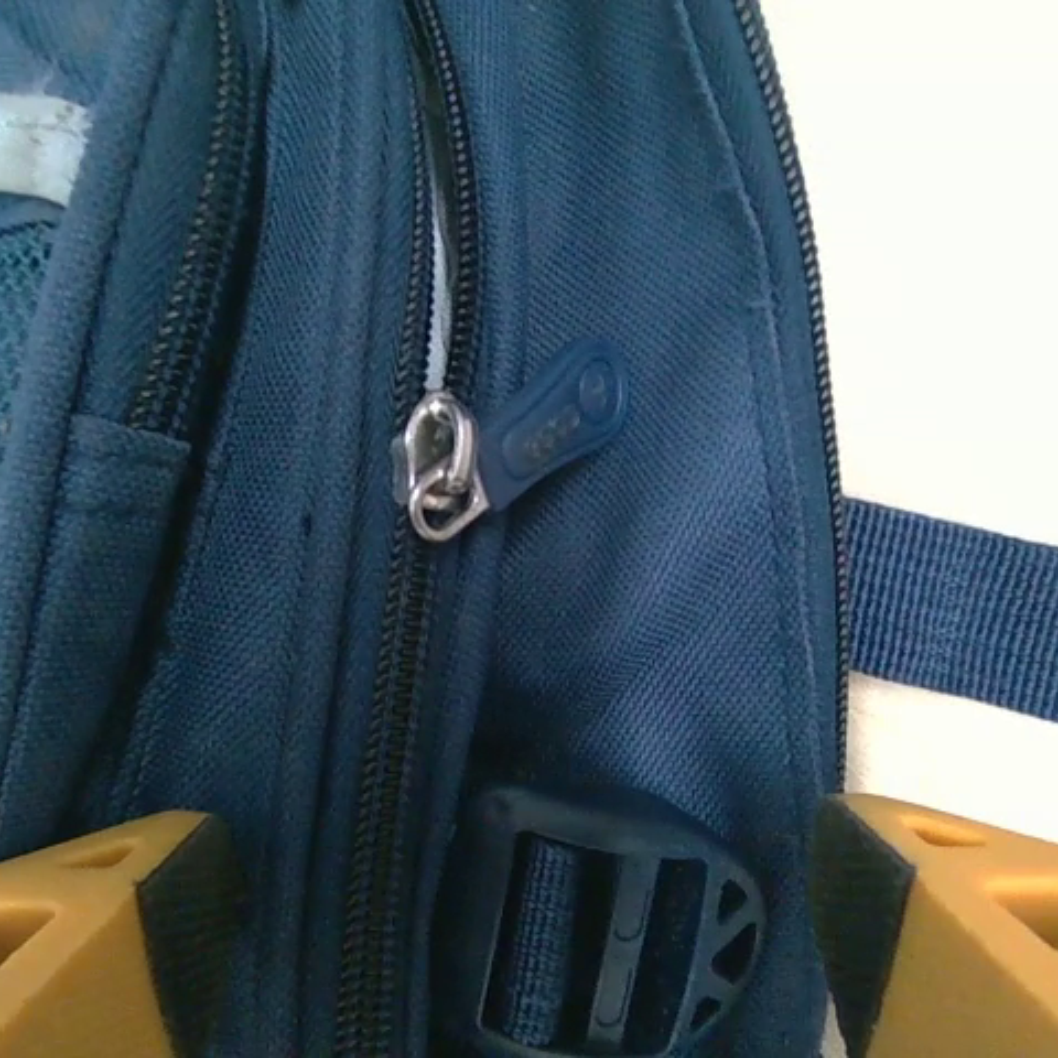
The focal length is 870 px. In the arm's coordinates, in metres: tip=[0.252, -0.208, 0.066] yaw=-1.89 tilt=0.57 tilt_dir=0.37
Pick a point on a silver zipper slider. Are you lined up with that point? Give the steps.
Silver zipper slider: at (437, 468)
Where the gripper would land: (561, 813)
Error right in the image ≈ -0.011 m
Error up in the image ≈ 0.042 m
Image right, in the arm's axes = (cos(yaw), sin(yaw)) = (cos(-1.89), sin(-1.89)) = (-0.314, -0.949)
Image up, in the arm's axes = (-sin(yaw), cos(yaw)) = (0.949, -0.314)
Move = error right × image right + error up × image up = -0.011 × (-0.314, -0.949) + 0.042 × (0.949, -0.314) = (0.043, -0.003) m
New position = tip + move = (0.252, -0.208) + (0.043, -0.003) = (0.295, -0.211) m
Length of the move = √(0.043² + (-0.003)²) = 0.043 m
Lined up (within 0.02 m)? 0.043 ≥ 0.02, so no
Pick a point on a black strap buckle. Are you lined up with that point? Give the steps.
Black strap buckle: at (613, 926)
Where the gripper would land: (561, 813)
Error right in the image ≈ 0.006 m
Error up in the image ≈ -0.014 m
Image right, in the arm's axes = (cos(yaw), sin(yaw)) = (cos(-1.89), sin(-1.89)) = (-0.314, -0.949)
Image up, in the arm's axes = (-sin(yaw), cos(yaw)) = (0.949, -0.314)
Move = error right × image right + error up × image up = 0.006 × (-0.314, -0.949) + (-0.014) × (0.949, -0.314) = (-0.015, -0.001) m
New position = tip + move = (0.252, -0.208) + (-0.015, -0.001) = (0.237, -0.209) m
Length of the move = √((-0.015)² + (-0.001)²) = 0.015 m
Lined up (within 0.02 m)? 0.015 < 0.02, so yes
